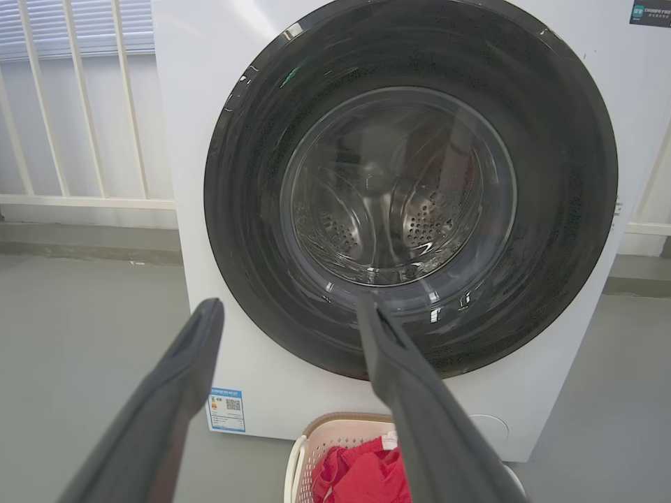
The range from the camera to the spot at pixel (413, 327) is 18.1 inches.
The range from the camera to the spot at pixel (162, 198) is 46.7 inches.
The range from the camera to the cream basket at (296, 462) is 17.3 inches.
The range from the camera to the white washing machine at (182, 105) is 14.6 inches.
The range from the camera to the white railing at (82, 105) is 40.6 inches.
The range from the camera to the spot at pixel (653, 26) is 13.5 inches.
